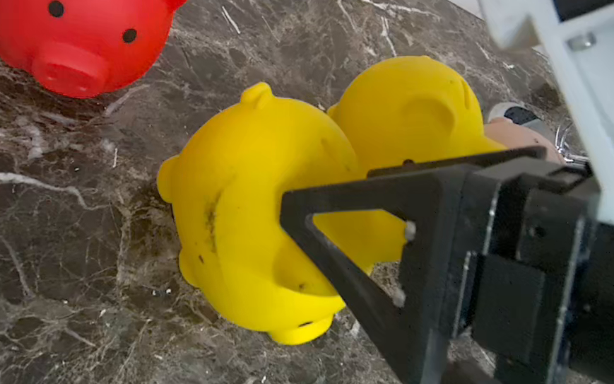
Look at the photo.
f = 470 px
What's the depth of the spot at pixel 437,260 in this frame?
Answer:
6.3 inches.
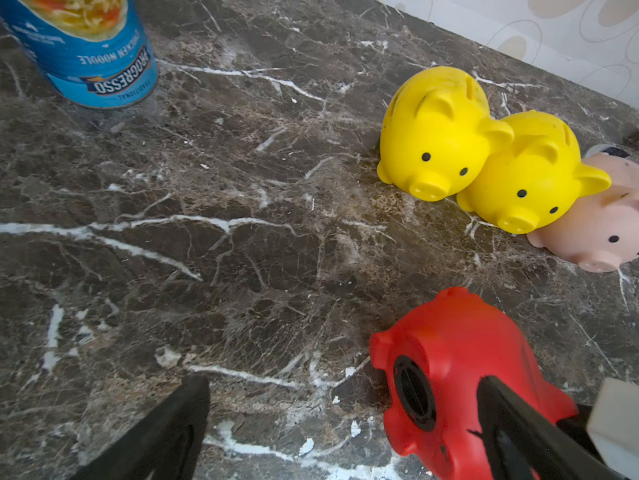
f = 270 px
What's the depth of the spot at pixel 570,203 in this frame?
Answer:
9.2 inches.
